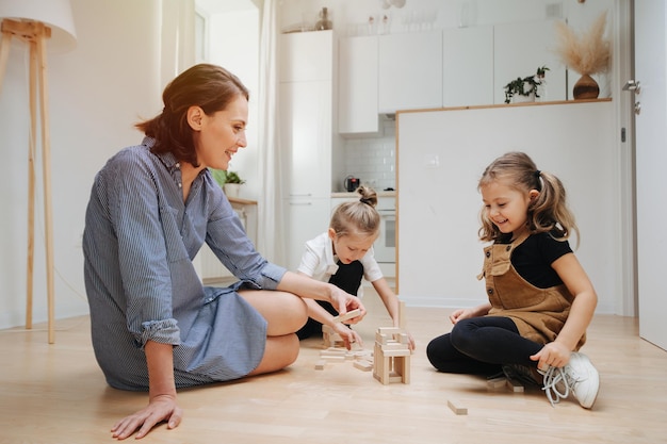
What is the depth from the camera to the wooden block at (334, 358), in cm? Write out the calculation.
Opposite edges: (320, 358), (345, 358)
Real size across the view ≈ 8.8 cm
Size in pixels = 345 - 320 = 25 px
Focal length ≈ 560 px
Distance = focal length * real size / size in pixels = 560 * 8.8 / 25 = 197.1 cm
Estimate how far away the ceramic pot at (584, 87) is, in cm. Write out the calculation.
Opposite edges: (573, 88), (599, 88)
Real size across the view ≈ 16.8 cm
Size in pixels = 599 - 573 = 26 px
Distance = focal length * real size / size in pixels = 560 * 16.8 / 26 = 361.8 cm
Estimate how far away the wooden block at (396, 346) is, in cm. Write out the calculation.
Opposite edges: (378, 345), (409, 345)
Real size across the view ≈ 8.5 cm
Size in pixels = 409 - 378 = 31 px
Distance = focal length * real size / size in pixels = 560 * 8.5 / 31 = 153.5 cm
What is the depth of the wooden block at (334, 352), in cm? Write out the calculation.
Opposite edges: (320, 351), (348, 351)
Real size across the view ≈ 9.8 cm
Size in pixels = 348 - 320 = 28 px
Distance = focal length * real size / size in pixels = 560 * 9.8 / 28 = 196.0 cm
